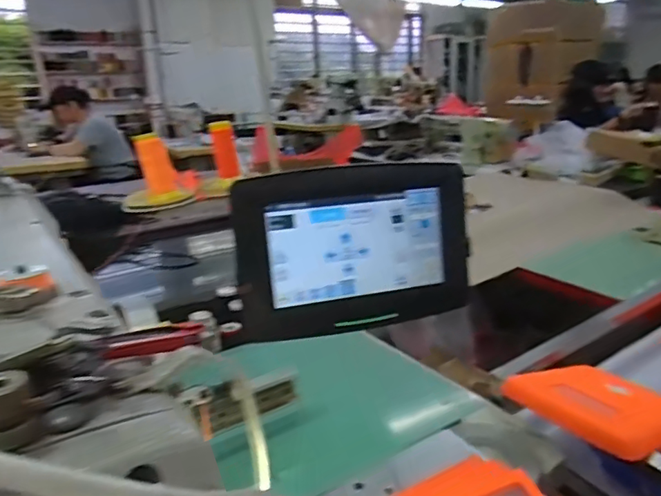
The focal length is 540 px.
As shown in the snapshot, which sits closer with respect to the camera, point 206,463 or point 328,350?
point 206,463

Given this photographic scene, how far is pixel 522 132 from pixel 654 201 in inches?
30.10

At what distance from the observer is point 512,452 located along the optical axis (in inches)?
27.76

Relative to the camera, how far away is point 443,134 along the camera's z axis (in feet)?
8.645

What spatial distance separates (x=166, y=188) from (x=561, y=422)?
708 millimetres

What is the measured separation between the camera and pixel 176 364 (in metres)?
0.215

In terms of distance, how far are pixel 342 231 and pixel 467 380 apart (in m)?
0.913

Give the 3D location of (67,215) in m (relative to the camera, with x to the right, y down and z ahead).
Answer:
(-0.747, -0.091, 1.559)

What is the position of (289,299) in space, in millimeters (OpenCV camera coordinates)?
(-34, 42, 440)

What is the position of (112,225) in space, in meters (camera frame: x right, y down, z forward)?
(-0.620, -0.064, 1.556)

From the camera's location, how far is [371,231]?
1.497 feet

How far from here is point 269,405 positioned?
59.7cm

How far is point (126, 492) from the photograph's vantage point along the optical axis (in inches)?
6.32

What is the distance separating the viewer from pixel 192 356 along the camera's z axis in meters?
0.218

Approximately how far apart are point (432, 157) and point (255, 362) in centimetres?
207.7

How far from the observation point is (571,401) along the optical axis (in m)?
0.646

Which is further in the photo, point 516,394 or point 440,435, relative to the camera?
point 516,394

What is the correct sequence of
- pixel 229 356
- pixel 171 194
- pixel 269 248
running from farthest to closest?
pixel 171 194 > pixel 229 356 > pixel 269 248

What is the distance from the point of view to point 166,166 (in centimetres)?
93.3

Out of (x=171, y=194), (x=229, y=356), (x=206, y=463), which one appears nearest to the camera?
(x=206, y=463)

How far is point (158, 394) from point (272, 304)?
0.231 metres

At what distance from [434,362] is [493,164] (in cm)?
144.5

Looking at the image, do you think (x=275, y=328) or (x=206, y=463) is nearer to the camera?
(x=206, y=463)
